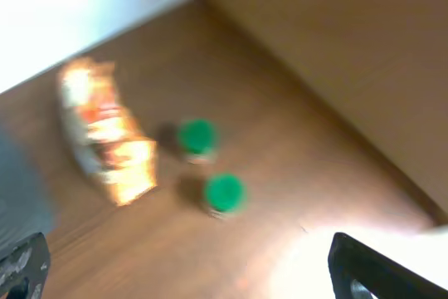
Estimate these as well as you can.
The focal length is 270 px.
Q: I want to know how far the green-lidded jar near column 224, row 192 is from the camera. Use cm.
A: Approximately 45.8 centimeters
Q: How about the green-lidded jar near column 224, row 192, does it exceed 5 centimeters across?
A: Yes
